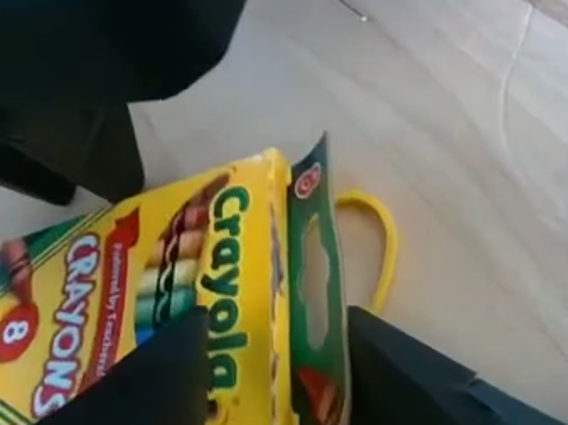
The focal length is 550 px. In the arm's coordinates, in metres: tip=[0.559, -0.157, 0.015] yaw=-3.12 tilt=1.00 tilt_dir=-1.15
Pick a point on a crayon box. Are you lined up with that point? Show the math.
Crayon box: at (199, 245)
Where the gripper would land if it went straight down: (270, 331)
Offset right in the image ≈ -0.015 m
Offset up in the image ≈ 0.022 m
Image right, in the arm's axes = (cos(yaw), sin(yaw)) = (cos(-3.12), sin(-3.12)) = (-1.000, -0.022)
Image up, in the arm's axes = (-sin(yaw), cos(yaw)) = (0.022, -1.000)
Move = offset right · image right + offset up · image up = -0.015 · (-1.000, -0.022) + 0.022 · (0.022, -1.000) = (0.015, -0.022) m
Target = tip + move = (0.559, -0.157) + (0.015, -0.022) = (0.574, -0.179) m
Distance to move = √(0.015² + (-0.022)²) = 0.027 m
Lined up (within 0.02 m)? 0.027 ≥ 0.02, so no
